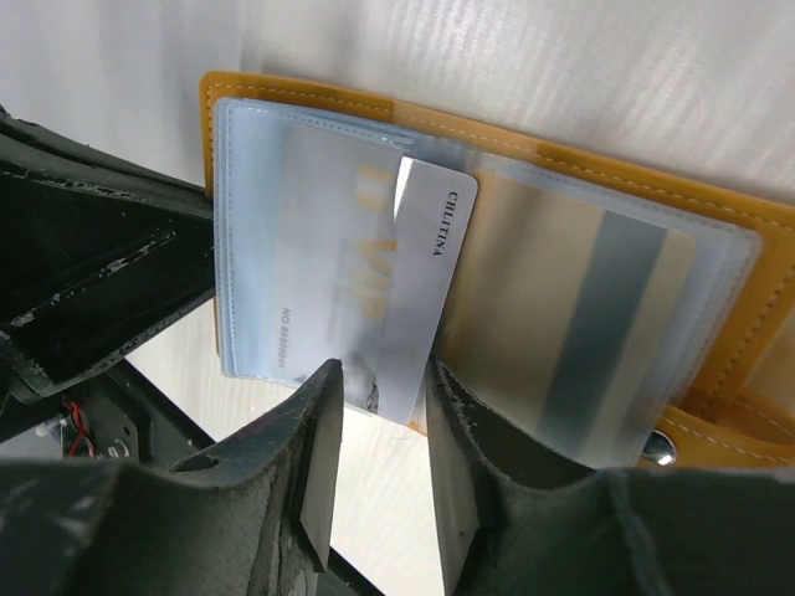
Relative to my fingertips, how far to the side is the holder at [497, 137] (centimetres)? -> right: 2.8 cm
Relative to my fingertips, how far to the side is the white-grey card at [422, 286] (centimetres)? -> right: 1.1 cm
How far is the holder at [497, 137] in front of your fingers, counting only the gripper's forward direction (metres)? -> 0.028 m
